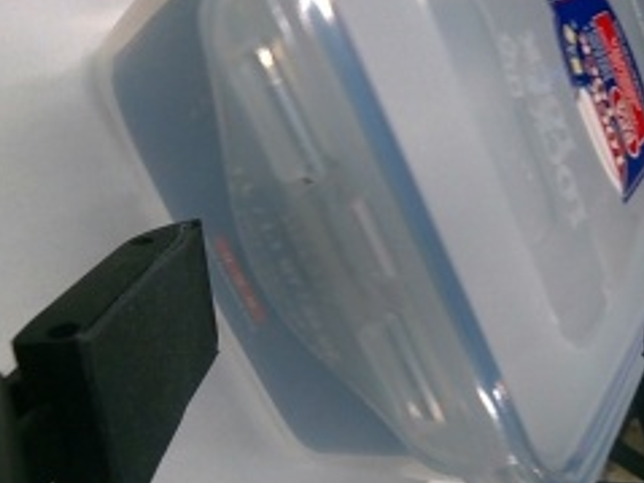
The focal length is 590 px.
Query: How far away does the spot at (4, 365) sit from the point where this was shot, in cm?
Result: 11.0 cm
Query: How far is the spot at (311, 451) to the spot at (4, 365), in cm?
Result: 6.9 cm
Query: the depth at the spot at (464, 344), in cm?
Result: 8.6 cm
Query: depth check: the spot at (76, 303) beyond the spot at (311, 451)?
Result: No
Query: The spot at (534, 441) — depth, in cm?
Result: 9.4 cm
